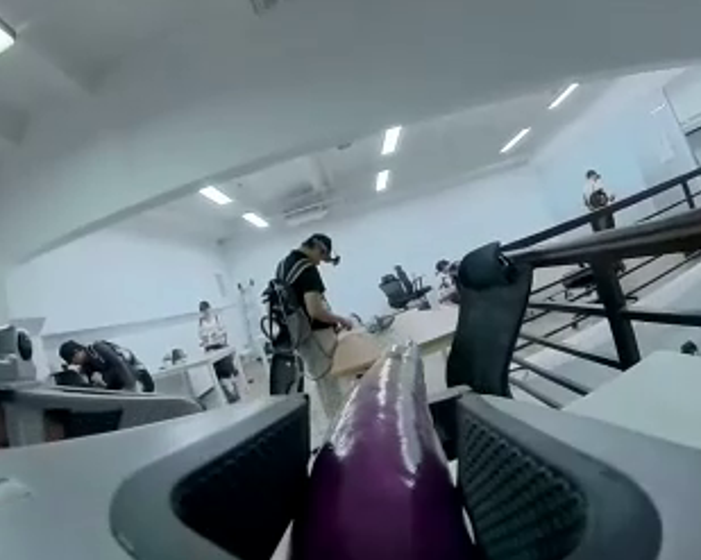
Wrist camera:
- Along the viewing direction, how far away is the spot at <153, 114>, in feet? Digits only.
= 7.6
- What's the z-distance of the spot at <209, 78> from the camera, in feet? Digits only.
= 7.5
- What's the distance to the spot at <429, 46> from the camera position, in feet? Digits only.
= 7.3
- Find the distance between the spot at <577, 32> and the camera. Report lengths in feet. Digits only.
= 7.1
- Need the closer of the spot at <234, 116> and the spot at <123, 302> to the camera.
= spot at <234, 116>
